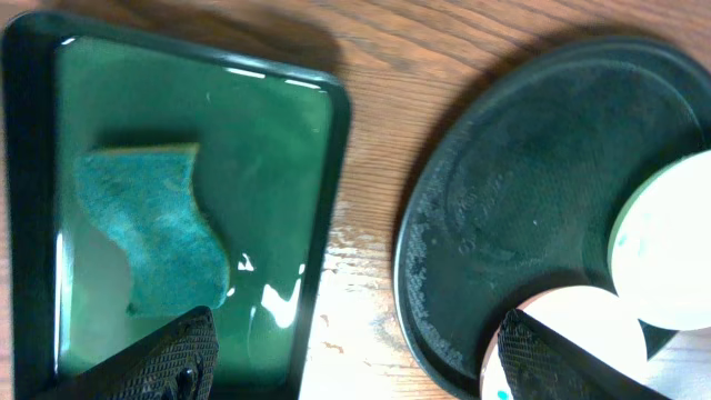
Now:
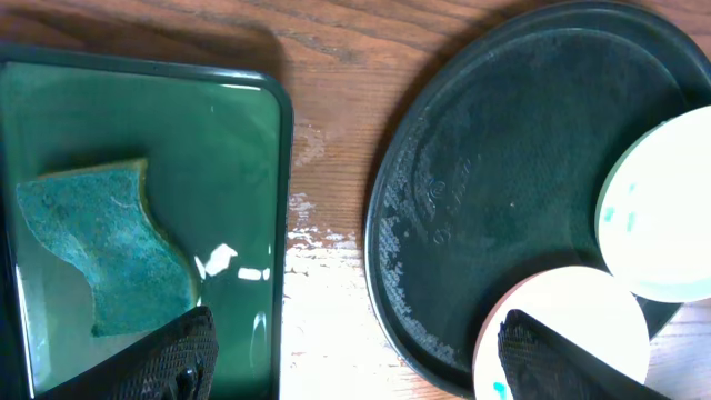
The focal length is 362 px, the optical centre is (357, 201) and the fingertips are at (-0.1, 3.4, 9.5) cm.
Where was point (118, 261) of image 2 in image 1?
[162, 242]
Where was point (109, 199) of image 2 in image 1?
[162, 181]
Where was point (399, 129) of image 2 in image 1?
[443, 140]
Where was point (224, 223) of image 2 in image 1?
[266, 215]
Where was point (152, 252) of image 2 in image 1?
[196, 237]
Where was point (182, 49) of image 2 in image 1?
[244, 40]
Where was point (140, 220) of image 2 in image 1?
[188, 204]
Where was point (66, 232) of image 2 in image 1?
[116, 210]
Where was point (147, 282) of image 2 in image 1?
[187, 266]
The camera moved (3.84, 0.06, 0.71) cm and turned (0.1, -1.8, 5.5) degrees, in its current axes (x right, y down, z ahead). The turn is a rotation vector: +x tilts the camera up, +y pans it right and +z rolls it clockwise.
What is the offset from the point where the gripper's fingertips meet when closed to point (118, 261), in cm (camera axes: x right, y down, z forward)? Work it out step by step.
Match in image 1: (162, 242)
Lens distortion: small
With the camera's turn undone = (162, 242) rotated by (-0.1, 1.8, -5.5) degrees = (181, 260)
Shift in x = 181 - 118 = 63 px
Pixels from centre = 181 - 357 = -176 px
Depth = (focal length * move right - pixels from centre * move ahead) / shift = (362 * 3.84 - (-176) * 0.71) / 63 = (1390.08 - (-124.96)) / 63 = 1515.04 / 63 = 24.0 cm
Right of the camera ≈ -16.0 cm
Down from the camera ≈ 4.1 cm
From the fingertips = (right, down, depth) - fingertips = (-16.0, 4.1, 24.0) - (-0.1, 3.4, 9.5) = (-15.9, 0.7, 14.5) cm
Between the fingers? no
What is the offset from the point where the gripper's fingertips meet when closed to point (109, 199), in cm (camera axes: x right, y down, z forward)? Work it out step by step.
Match in image 1: (162, 181)
Lens distortion: small
With the camera's turn undone = (162, 181) rotated by (-0.1, 1.8, -5.5) degrees = (175, 200)
Shift in x = 175 - 109 = 66 px
Pixels from centre = 175 - 357 = -182 px
Depth = (focal length * move right - pixels from centre * move ahead) / shift = (362 * 3.84 - (-182) * 0.71) / 66 = (1390.08 - (-129.22)) / 66 = 1519.3 / 66 = 23.0 cm
Right of the camera ≈ -16.0 cm
Down from the camera ≈ -0.1 cm
From the fingertips = (right, down, depth) - fingertips = (-16.0, -0.1, 23.0) - (-0.1, 3.4, 9.5) = (-15.9, -3.5, 13.5) cm
Between the fingers? no
